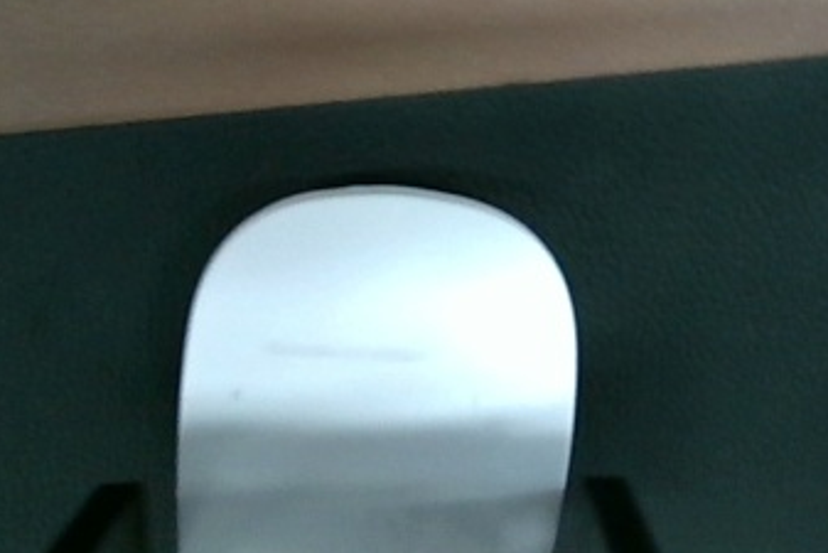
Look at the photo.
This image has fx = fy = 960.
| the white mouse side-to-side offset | 0.3 centimetres to the right |
